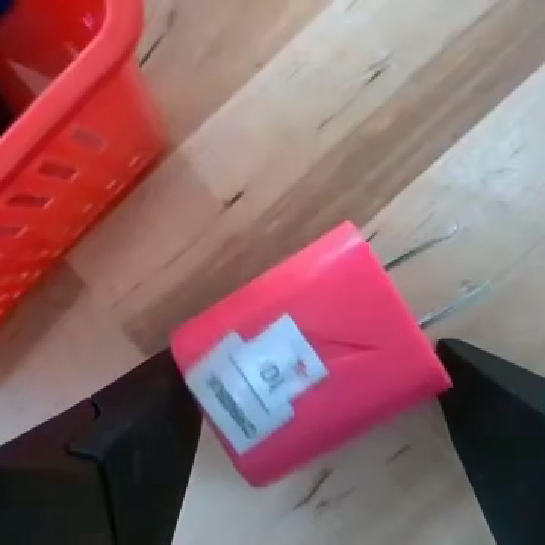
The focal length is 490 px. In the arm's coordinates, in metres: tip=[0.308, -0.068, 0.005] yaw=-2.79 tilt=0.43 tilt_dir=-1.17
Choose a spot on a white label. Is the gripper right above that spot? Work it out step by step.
White label: at (303, 356)
Where the gripper would land: (321, 361)
Gap right in the picture: about -0.005 m
Gap up in the picture: about 0.004 m
Picture right, in the arm's axes = (cos(yaw), sin(yaw)) = (cos(-2.79), sin(-2.79)) = (-0.939, -0.344)
Picture up, in the arm's axes = (-sin(yaw), cos(yaw)) = (0.344, -0.939)
Move = gap right * picture right + gap up * picture up = -0.005 * (-0.939, -0.344) + 0.004 * (0.344, -0.939) = (0.006, -0.002) m
Goal = tip + move = (0.308, -0.068) + (0.006, -0.002) = (0.314, -0.070) m
Distance to move = sqrt(0.006^2 + (-0.002)^2) = 0.006 m
Lined up (within 0.02 m)? 0.006 < 0.02, so yes
